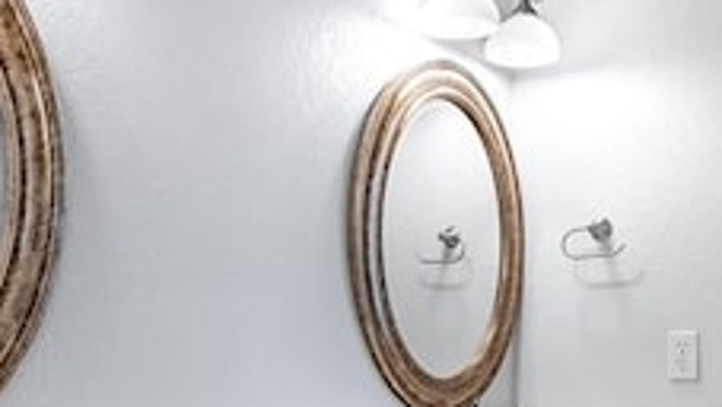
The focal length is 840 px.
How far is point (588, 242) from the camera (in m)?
2.145
